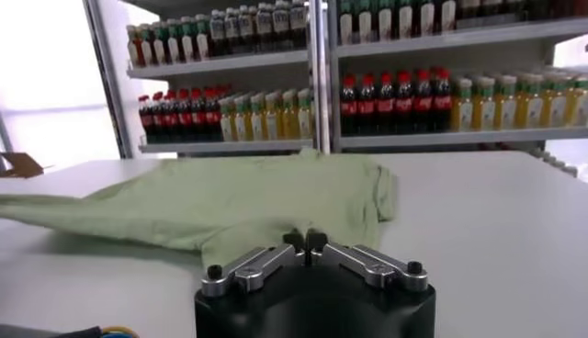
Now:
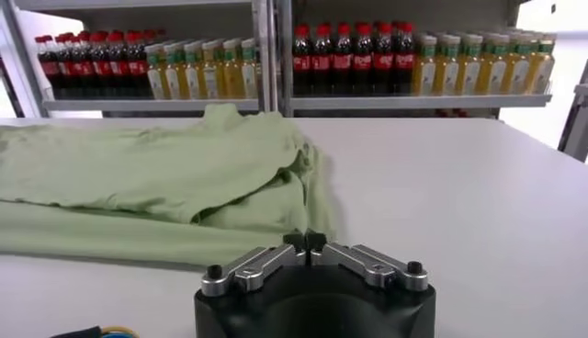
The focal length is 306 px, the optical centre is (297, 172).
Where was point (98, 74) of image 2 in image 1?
[182, 124]
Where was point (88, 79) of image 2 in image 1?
[174, 128]
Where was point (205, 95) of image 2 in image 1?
[266, 137]
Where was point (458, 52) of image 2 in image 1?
[494, 92]
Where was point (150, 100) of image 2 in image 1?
[221, 142]
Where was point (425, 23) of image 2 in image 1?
[462, 67]
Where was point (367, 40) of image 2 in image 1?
[408, 86]
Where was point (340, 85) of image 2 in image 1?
[384, 125]
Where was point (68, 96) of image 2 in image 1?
[158, 142]
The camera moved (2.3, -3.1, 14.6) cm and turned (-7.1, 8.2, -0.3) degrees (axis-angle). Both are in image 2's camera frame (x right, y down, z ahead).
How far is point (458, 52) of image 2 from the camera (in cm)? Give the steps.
Match in image 1: (494, 92)
Lens distortion: small
With the camera's turn undone = (494, 92) rotated by (7.1, -8.2, 0.3) degrees = (444, 59)
Parallax in x = 444 - 458 = -14 px
Pixels from centre = 444 - 297 = 147 px
Depth = (focal length * move right - pixels from centre * move ahead) / parallax = (306 * 2.3 - 147 * 14.6) / (-14) = (703.8 - 2146.2) / (-14) = -1442.4 / (-14) = 103.0 cm
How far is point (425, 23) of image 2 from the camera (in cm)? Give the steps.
Match in image 1: (462, 67)
Lens distortion: small
With the camera's turn undone = (462, 67) rotated by (7.1, -8.2, 0.3) degrees = (416, 32)
Parallax in x = 416 - 425 = -9 px, too small to triangulate
Depth ~ 128.6 cm
